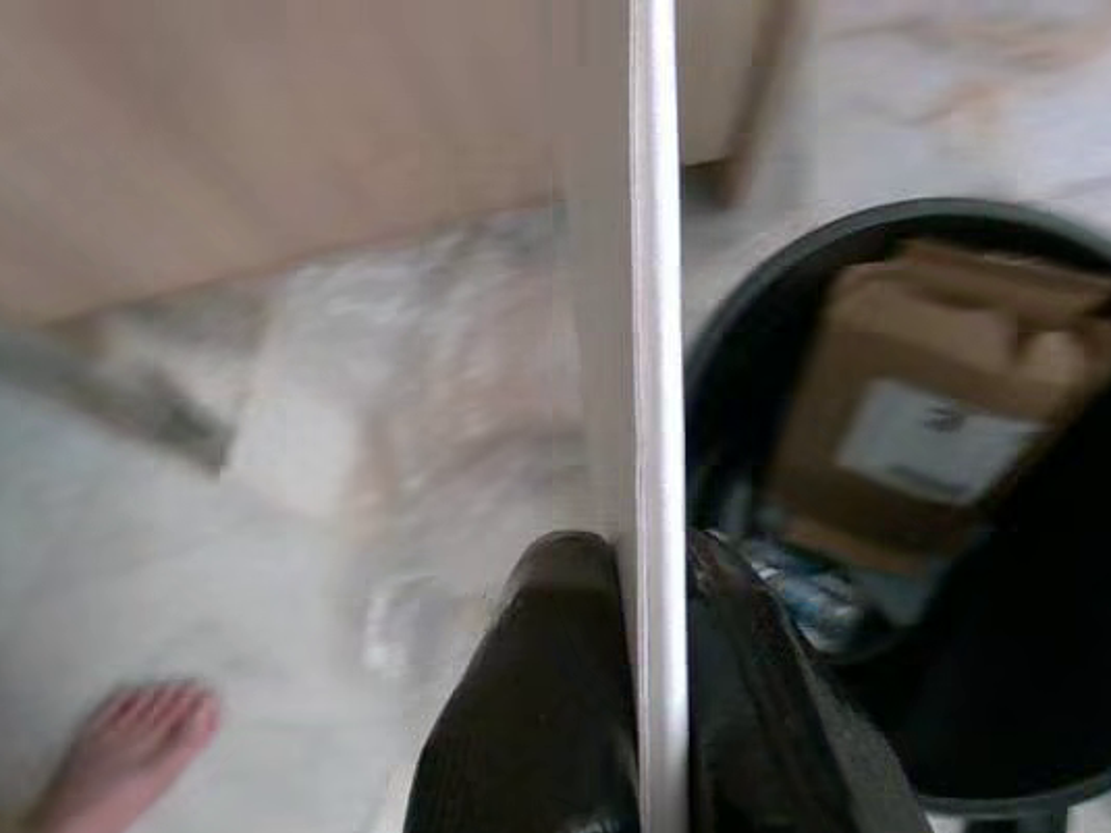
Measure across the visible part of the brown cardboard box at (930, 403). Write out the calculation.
True span ≈ 14.5 cm
Endpoints: (810, 363), (1051, 443)
Apparent span = sqrt((1051 - 810)^2 + (443 - 363)^2) = 254 px
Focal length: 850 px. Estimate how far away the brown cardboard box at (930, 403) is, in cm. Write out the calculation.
Depth = focal length * true span / apparent span = 850 * 14.5 / 254 = 48.5 cm
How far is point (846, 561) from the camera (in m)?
0.63
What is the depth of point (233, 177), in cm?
53.2
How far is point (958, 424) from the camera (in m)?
0.49
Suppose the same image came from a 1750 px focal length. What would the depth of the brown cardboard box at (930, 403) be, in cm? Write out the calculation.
Depth = focal length * true span / apparent span = 1750 * 14.5 / 254 = 99.9 cm
